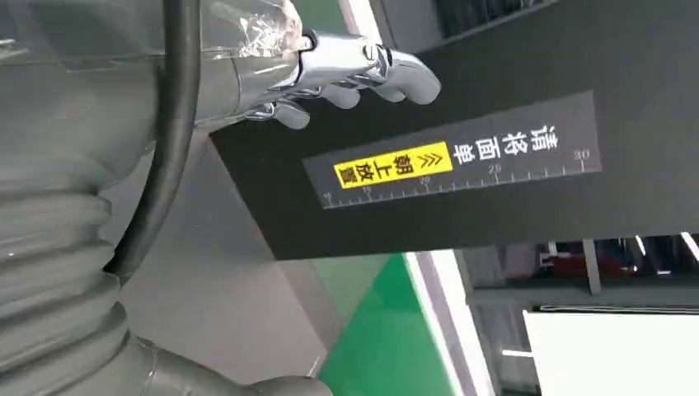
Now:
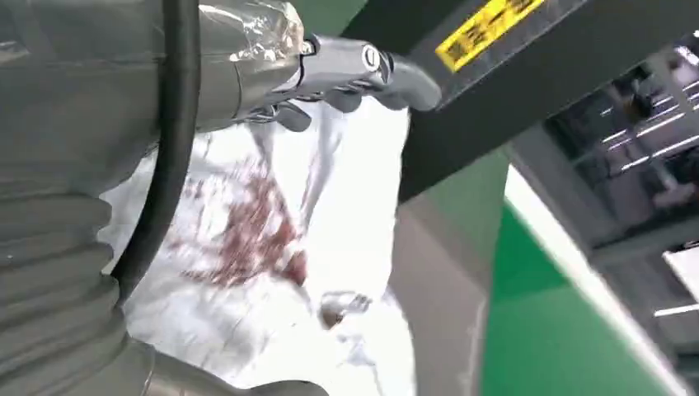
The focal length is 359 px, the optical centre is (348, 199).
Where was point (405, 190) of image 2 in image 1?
[291, 248]
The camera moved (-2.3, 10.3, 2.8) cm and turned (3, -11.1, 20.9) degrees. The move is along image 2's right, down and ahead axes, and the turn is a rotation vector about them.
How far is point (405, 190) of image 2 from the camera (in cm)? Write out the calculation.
In image 1: (291, 248)
Lens distortion: small
Without the rotation = (291, 248) rotated by (-3, 11.1, -20.9) degrees = (384, 271)
Parallax in y = 271 - 190 = 81 px
Pixels from centre = 271 - 199 = 72 px
Depth = (focal length * move down - pixels from centre * move ahead) / parallax = (359 * 10.3 - 72 * 2.8) / 81 = (3697.7 - 201.6) / 81 = 3496.1 / 81 = 43.2 cm
